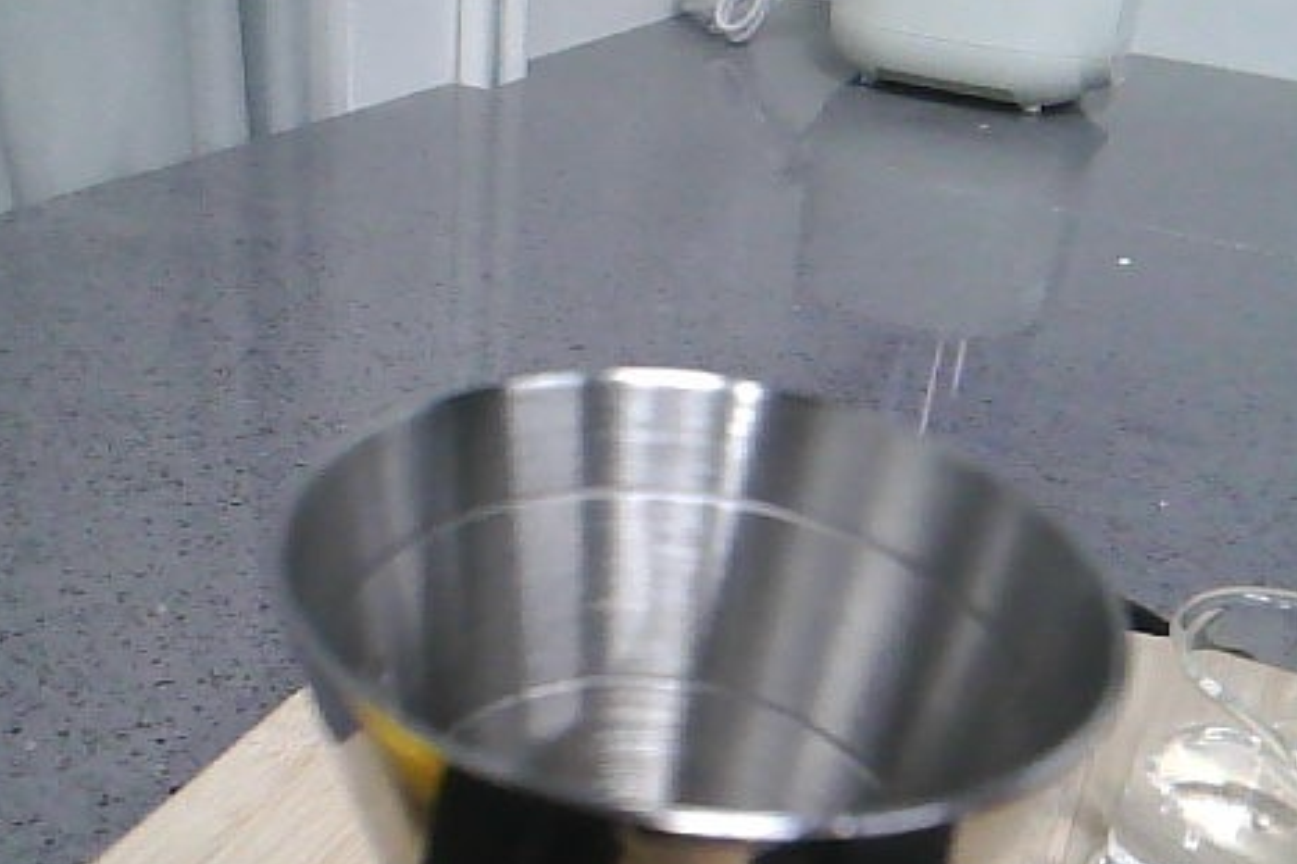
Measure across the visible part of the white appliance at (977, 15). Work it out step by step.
Physical size ~ 20.6 cm
Opposite edges: (831, 15), (1134, 15)
Size in pixels = 1134 - 831 = 303 px
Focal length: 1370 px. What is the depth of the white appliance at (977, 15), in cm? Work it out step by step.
Distance from the camera = focal length * physical size / size in pixels = 1370 * 20.6 / 303 = 93.1 cm
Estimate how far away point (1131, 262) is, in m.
0.695
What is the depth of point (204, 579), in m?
0.366
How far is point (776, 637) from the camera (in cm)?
9.8
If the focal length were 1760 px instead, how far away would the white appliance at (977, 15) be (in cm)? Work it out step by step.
Distance from the camera = focal length * physical size / size in pixels = 1760 * 20.6 / 303 = 119.7 cm
